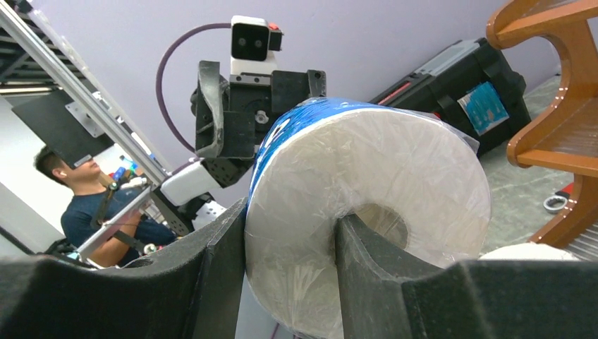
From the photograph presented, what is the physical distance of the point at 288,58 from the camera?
0.767m

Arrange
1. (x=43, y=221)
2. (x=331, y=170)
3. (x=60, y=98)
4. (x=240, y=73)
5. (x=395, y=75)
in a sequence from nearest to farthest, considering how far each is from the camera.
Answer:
(x=331, y=170)
(x=240, y=73)
(x=395, y=75)
(x=60, y=98)
(x=43, y=221)

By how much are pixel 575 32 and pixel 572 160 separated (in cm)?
15.0

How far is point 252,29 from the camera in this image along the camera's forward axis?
1.110 feet

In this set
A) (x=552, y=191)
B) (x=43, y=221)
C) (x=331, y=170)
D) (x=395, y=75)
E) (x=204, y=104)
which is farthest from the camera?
(x=43, y=221)

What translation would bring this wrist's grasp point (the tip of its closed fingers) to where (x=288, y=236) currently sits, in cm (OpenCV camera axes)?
(-0.1, 0.9, -2.7)

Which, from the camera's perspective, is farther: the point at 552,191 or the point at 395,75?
the point at 395,75

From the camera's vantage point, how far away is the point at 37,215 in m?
2.986

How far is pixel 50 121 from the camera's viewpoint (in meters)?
0.852

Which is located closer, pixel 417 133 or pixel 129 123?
pixel 417 133

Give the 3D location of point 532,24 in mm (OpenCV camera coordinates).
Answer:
(210, -132, 278)

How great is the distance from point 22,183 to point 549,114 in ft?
13.380

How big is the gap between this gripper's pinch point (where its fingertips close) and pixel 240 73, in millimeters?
247

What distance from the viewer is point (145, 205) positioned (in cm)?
102.1

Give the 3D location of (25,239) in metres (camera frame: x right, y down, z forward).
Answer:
(-2.649, 0.670, 2.867)

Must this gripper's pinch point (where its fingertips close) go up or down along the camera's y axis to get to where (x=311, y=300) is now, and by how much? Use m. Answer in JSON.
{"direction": "down", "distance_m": 0.038}

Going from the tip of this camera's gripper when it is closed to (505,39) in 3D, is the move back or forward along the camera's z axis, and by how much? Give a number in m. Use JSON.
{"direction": "forward", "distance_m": 0.164}

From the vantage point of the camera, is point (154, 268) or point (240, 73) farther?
point (240, 73)

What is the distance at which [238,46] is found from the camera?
1.136 feet

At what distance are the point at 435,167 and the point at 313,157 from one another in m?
0.049

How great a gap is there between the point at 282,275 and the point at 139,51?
0.837m

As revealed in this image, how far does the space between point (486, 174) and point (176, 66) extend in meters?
0.767

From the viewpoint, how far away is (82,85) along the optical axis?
2.403ft

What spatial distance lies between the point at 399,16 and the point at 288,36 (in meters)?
0.275

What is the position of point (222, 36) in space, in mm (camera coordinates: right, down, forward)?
(-206, -329, 762)

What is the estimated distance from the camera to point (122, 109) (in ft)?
2.682

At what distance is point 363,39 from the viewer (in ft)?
2.475
